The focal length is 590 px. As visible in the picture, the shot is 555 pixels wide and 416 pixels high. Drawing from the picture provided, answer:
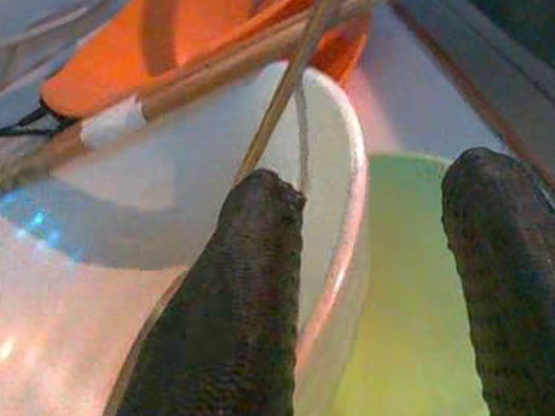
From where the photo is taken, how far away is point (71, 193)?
0.661 feet

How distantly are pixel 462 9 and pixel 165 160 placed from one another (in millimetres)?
170

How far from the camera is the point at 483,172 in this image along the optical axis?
0.083m

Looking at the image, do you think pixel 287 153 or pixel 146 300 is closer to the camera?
pixel 287 153

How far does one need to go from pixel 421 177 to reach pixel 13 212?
13.4 centimetres

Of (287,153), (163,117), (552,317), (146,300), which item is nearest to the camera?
(552,317)

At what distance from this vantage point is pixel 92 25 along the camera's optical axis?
1.507ft

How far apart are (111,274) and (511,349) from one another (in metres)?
0.171

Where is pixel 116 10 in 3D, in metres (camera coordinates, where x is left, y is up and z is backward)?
(0.125, 0.153, -0.451)

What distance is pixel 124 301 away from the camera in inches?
8.36

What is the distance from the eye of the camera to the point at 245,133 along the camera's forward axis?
0.173 metres

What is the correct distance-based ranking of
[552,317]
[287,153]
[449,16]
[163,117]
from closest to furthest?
[552,317] < [287,153] < [163,117] < [449,16]

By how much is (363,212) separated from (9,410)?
0.469ft

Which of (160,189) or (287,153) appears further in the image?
(160,189)

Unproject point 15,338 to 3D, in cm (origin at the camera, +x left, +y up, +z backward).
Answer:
(8.4, -4.2, -20.0)

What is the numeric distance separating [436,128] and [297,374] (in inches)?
6.11

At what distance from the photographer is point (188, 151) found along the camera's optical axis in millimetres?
187

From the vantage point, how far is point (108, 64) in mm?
345

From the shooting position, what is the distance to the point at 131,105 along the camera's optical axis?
6.94 inches

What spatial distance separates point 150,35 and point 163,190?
0.197 meters

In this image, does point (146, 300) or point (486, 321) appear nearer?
point (486, 321)

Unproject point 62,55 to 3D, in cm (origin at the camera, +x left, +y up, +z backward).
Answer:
(17.2, 12.3, -47.4)

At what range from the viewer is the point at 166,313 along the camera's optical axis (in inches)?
2.81
